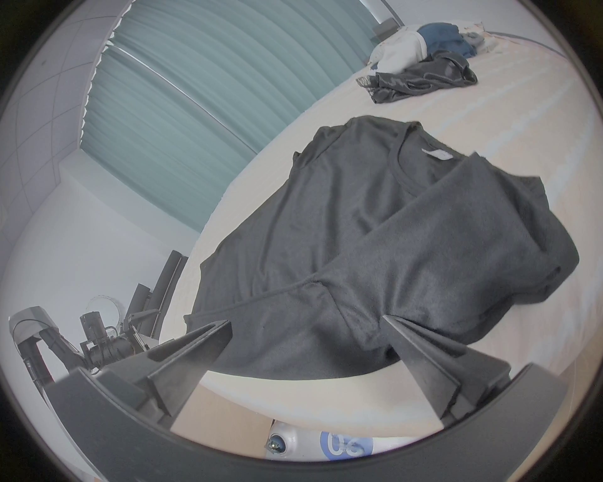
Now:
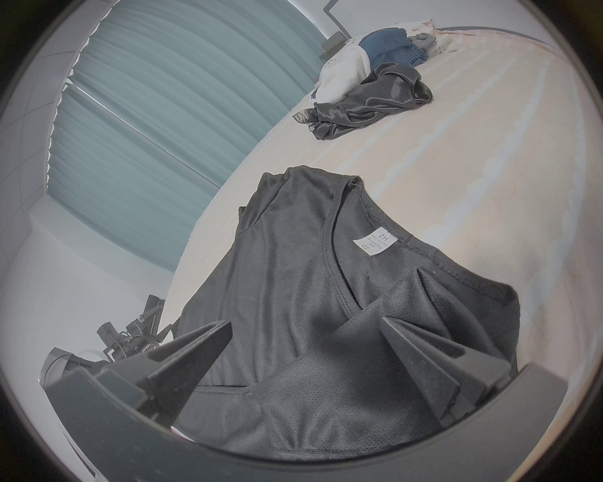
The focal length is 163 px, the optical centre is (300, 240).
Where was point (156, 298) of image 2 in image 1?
[179, 255]
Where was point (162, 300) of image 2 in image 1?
[186, 255]
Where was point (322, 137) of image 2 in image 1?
[381, 100]
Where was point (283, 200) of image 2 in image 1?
[345, 141]
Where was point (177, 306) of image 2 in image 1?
[209, 248]
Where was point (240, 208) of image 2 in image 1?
[295, 153]
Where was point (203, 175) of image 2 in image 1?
[243, 140]
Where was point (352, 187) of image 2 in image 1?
[414, 128]
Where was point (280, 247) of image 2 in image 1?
[345, 171]
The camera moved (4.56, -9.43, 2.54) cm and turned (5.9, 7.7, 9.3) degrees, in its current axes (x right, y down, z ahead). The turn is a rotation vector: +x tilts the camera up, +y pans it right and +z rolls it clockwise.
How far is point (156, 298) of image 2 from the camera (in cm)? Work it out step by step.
In image 1: (179, 255)
Lens distortion: too large to triangulate
Estimated depth ≈ 168.3 cm
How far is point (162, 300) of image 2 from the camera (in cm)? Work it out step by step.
In image 1: (186, 255)
Lens distortion: too large to triangulate
Estimated depth ≈ 172.5 cm
